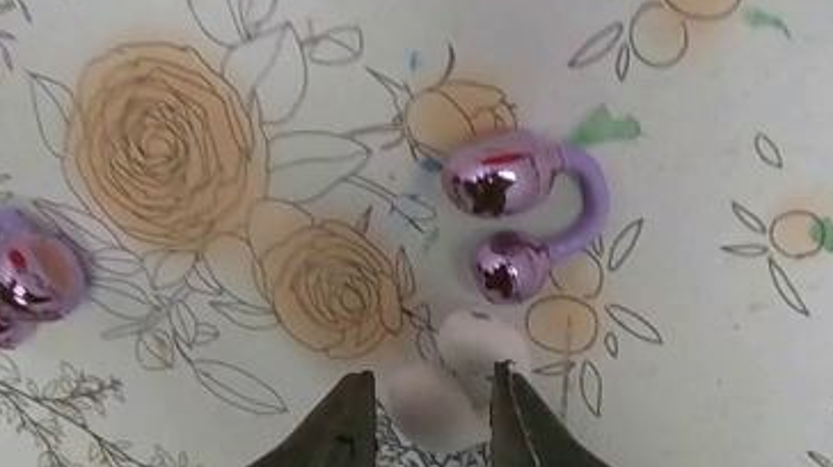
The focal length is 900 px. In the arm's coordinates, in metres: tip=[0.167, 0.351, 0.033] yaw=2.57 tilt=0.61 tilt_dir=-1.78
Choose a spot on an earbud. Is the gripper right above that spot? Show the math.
Earbud: pixel (502, 175)
Spot straight below the gripper: (456, 352)
Offset right in the image: about 0.010 m
Offset up in the image: about 0.036 m
Image right, in the arm's axes = (cos(yaw), sin(yaw)) = (cos(2.57), sin(2.57)) = (-0.841, 0.541)
Image up, in the arm's axes = (-sin(yaw), cos(yaw)) = (-0.541, -0.841)
Move = offset right * image right + offset up * image up = 0.010 * (-0.841, 0.541) + 0.036 * (-0.541, -0.841) = (-0.028, -0.025) m
Goal = tip + move = (0.167, 0.351) + (-0.028, -0.025) = (0.139, 0.326) m
Length of the move = sqrt((-0.028)^2 + (-0.025)^2) = 0.038 m
Lined up (within 0.02 m)? 0.038 >= 0.02, so no
